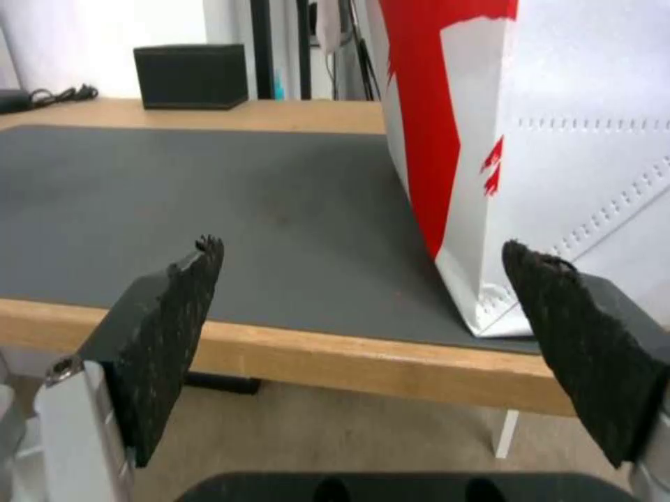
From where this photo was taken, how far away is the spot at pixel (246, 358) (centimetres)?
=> 24
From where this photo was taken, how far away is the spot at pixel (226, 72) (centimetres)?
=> 71
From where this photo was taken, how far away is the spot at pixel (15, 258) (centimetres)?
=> 29
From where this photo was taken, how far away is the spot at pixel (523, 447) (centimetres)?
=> 103
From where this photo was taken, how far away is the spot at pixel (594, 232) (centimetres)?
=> 20
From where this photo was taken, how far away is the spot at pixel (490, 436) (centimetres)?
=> 106
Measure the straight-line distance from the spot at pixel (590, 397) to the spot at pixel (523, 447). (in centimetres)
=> 115
